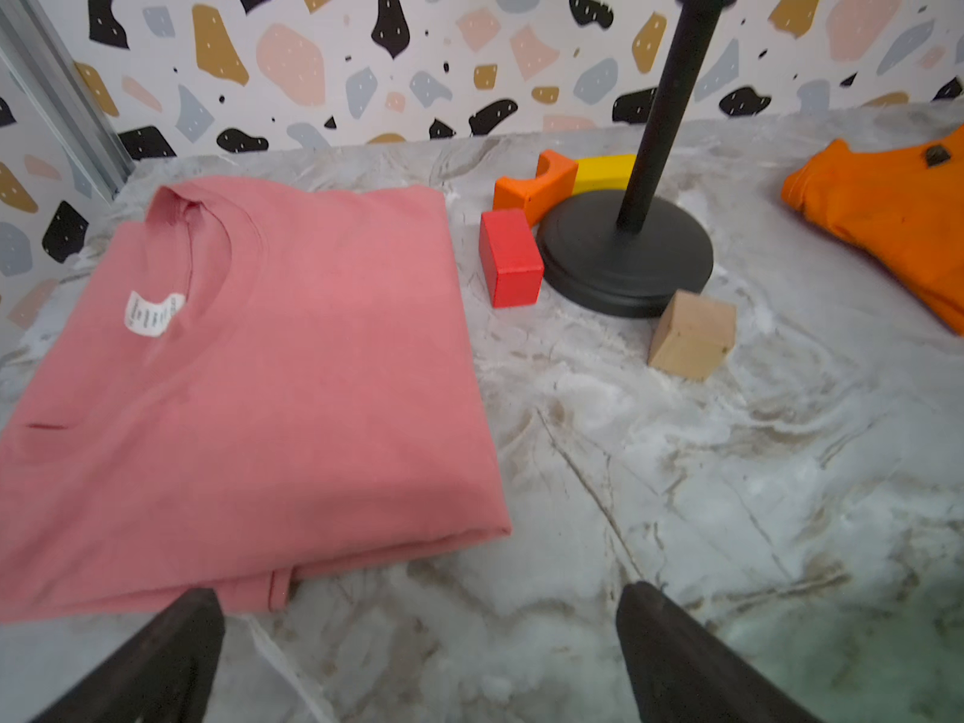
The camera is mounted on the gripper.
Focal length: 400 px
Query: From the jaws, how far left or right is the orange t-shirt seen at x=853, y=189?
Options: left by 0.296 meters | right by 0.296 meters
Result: right by 0.296 meters
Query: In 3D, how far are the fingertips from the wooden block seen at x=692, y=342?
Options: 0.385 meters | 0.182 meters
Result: 0.182 meters
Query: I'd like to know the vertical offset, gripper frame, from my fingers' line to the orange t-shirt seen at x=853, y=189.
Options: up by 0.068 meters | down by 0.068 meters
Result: up by 0.068 meters
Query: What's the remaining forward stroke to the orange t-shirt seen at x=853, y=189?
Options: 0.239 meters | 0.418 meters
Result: 0.239 meters
